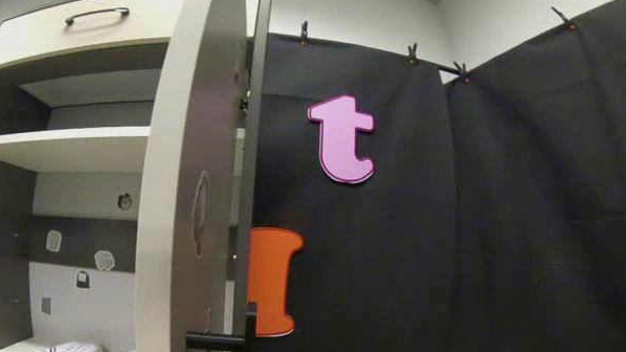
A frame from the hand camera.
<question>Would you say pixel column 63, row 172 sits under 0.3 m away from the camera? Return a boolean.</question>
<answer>false</answer>
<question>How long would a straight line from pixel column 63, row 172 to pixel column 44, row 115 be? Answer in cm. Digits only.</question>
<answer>18.1</answer>
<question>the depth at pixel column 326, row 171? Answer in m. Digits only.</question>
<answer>0.885</answer>
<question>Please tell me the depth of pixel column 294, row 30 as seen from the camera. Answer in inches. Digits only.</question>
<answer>47.2</answer>
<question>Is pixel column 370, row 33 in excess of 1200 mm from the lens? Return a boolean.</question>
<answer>true</answer>
